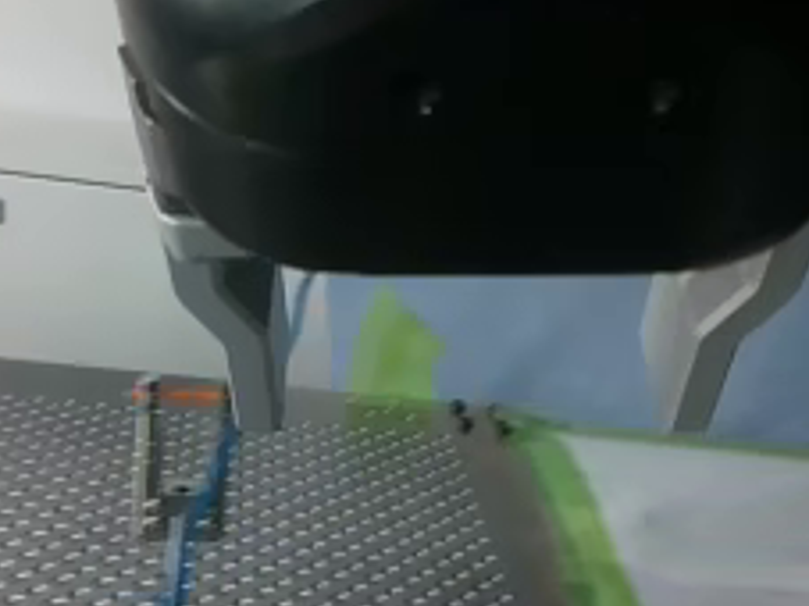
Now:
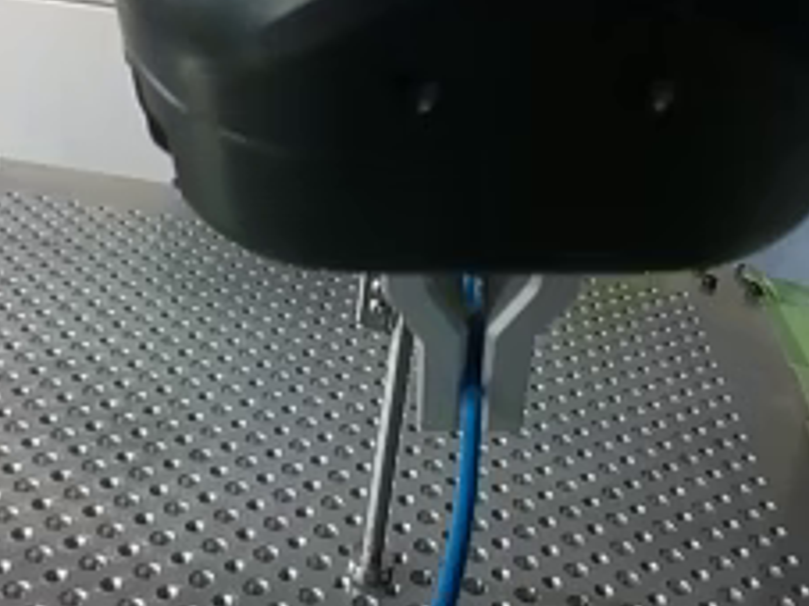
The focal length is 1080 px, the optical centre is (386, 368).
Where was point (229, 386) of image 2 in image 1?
[15, 573]
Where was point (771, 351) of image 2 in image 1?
[522, 489]
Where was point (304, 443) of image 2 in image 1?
out of view
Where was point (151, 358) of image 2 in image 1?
out of view
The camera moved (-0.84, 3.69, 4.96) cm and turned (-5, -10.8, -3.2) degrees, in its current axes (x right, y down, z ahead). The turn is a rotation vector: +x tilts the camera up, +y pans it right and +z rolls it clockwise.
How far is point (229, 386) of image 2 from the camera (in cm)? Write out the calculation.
In image 1: (15, 573)
Lens distortion: small
Corrected for the turn = (15, 573) rotated by (5, 10.8, 3.2) degrees = (227, 455)
Shift in y = 455 − 386 = 69 px
Pixels from centre = 455 − 368 = 87 px
Depth = (focal length × move down − pixels from centre × move ahead) / shift = (1080 × 3.69 − 87 × 4.96) / 69 = (3985.2 − 431.52) / 69 = 3553.68 / 69 = 51.5 cm
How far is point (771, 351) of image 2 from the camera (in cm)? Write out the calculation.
In image 1: (522, 489)
Lens distortion: small
Corrected for the turn = (522, 489) rotated by (5, 10.8, 3.2) degrees = (730, 411)
Shift in y = 411 − 351 = 60 px
Pixels from centre = 411 − 368 = 43 px
Depth = (focal length × move down − pixels from centre × move ahead) / shift = (1080 × 3.69 − 43 × 4.96) / 60 = (3985.2 − 213.28) / 60 = 3771.92 / 60 = 62.9 cm
